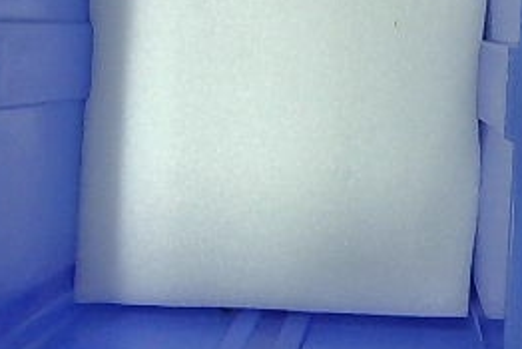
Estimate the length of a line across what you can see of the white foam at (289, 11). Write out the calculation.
Physical size ≈ 16.4 cm
Edges: (91, 3), (481, 20)
Size in pixels = √((481 - 91)² + (20 - 3)²) = 390 px
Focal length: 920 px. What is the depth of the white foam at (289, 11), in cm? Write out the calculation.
Depth = focal length × physical size / size in pixels = 920 × 16.4 / 390 = 38.7 cm
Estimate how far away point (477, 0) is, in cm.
38.3
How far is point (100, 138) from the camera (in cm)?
38.8
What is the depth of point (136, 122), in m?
0.388
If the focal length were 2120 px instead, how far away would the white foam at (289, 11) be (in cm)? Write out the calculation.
Depth = focal length × physical size / size in pixels = 2120 × 16.4 / 390 = 89.1 cm
